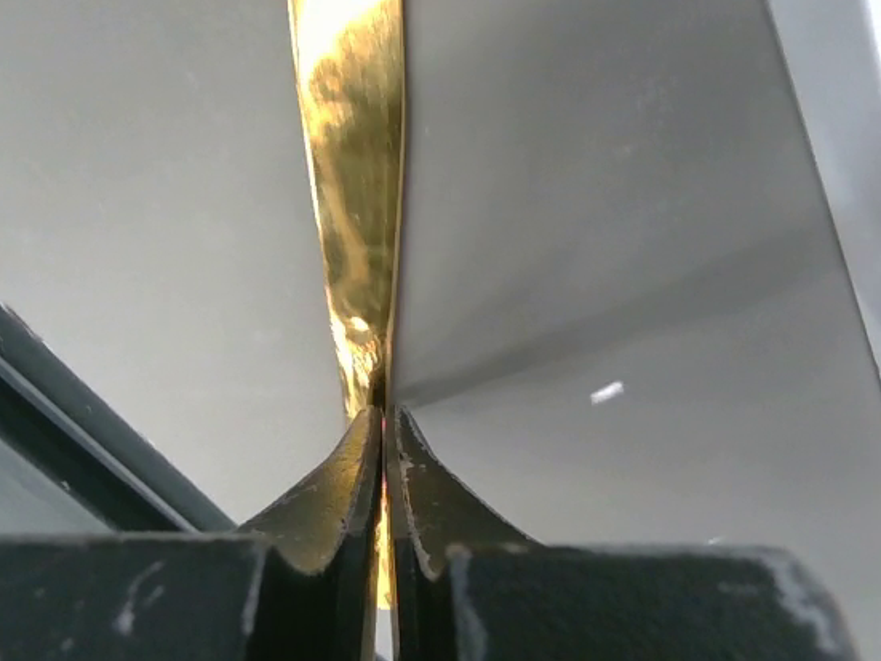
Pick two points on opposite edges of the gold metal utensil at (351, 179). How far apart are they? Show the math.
Real size ≈ 1.8 cm
Endpoints: (310, 182), (401, 177)
Size in the image = √((401 − 310)² + (182 − 177)²) = 91 px
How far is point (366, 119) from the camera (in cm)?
11.3
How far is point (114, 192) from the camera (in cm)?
13.1
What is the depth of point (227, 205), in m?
0.129
